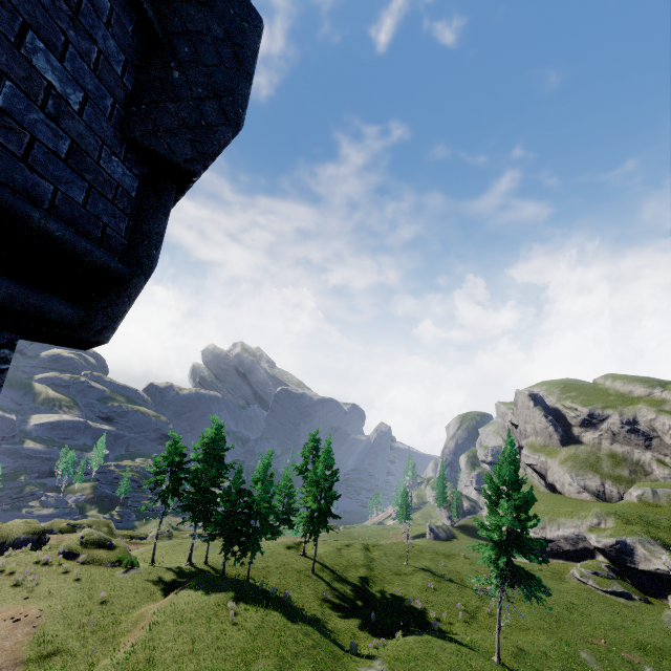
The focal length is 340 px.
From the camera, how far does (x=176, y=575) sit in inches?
1157

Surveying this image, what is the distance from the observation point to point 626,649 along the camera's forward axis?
2806 cm

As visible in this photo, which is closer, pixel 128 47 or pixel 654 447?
pixel 128 47

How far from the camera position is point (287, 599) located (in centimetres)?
2555

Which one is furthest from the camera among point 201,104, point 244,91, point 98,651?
point 98,651

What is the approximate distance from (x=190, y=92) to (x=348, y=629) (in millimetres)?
34431

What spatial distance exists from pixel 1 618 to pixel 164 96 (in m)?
35.4

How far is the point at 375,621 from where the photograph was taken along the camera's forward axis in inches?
1091

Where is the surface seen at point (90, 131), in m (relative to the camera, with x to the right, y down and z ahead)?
(-1.45, -1.21, 1.99)

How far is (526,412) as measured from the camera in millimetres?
74812

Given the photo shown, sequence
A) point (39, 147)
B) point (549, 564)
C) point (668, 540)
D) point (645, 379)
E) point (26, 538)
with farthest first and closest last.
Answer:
point (645, 379) → point (549, 564) → point (668, 540) → point (26, 538) → point (39, 147)

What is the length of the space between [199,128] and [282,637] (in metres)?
27.2

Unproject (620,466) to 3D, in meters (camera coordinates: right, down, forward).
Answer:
(49.39, 22.65, 58.22)

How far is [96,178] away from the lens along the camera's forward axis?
207 centimetres

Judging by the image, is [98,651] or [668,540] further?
[668,540]

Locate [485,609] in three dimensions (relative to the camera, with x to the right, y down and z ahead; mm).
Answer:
(14042, 25588, 31312)

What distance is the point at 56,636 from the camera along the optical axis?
2092cm

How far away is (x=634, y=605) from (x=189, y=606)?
146 feet

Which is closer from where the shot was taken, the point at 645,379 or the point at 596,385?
the point at 645,379

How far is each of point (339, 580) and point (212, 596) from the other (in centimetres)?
1450

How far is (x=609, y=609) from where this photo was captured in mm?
33719

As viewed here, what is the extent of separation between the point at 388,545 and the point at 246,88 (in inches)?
2053

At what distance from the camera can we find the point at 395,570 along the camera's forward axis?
122 ft
